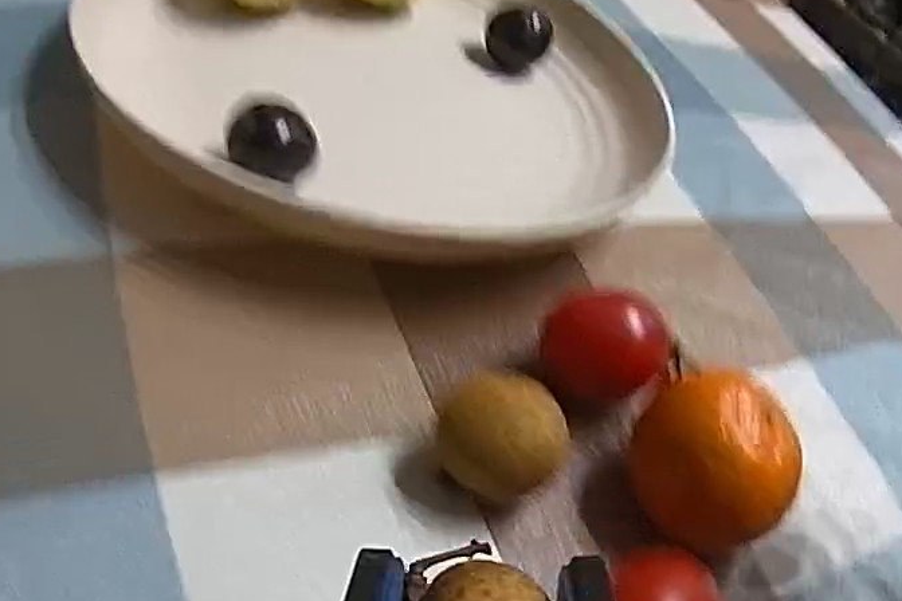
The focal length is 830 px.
**In the real world, how wide is the small yellow-brown fruit located at (498, 432)? Round it. Don't use digits.**
three centimetres

**How do the small yellow-brown fruit located at (498, 432) and the cream plate located at (438, 160) compare, which is closer to the camera?**
the small yellow-brown fruit

**So how far is the cream plate located at (438, 160) from the small yellow-brown fruit located at (498, 432)? Round it. Don't use digits.**
eleven centimetres

